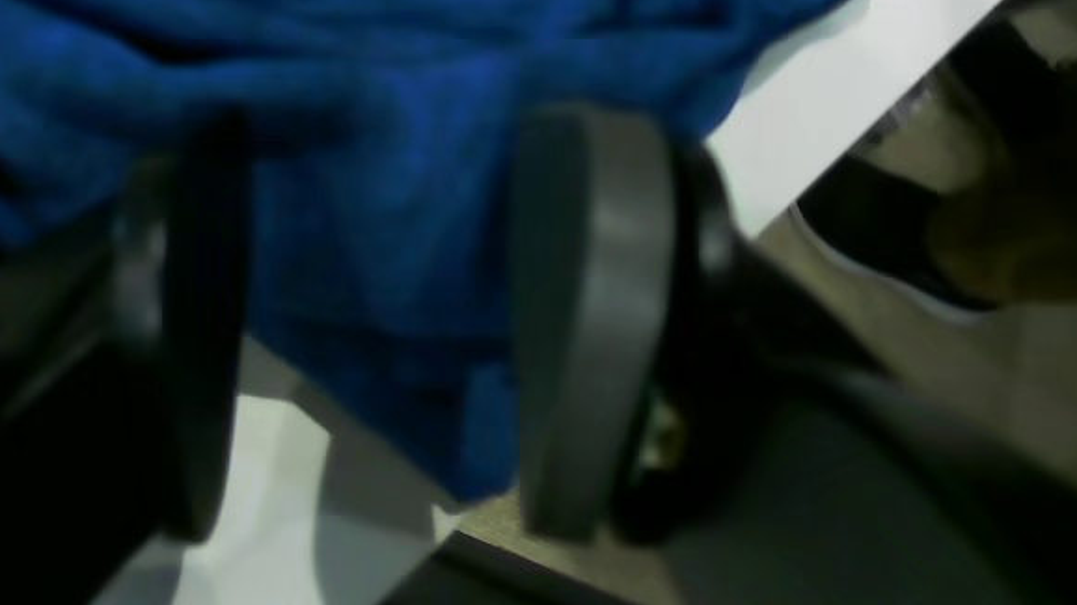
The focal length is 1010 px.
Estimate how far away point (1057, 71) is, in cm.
116.5
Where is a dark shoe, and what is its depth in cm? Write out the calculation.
Position in the image: (859, 207)
Opposite edges: (883, 279), (930, 190)
Apparent size = √((930 − 883)² + (279 − 190)²) = 101 px
Actual size ≈ 11.4 cm
Distance = focal length × actual size / apparent size = 1010 × 11.4 / 101 = 114.0 cm
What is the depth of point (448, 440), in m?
0.162
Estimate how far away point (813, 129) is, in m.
0.212
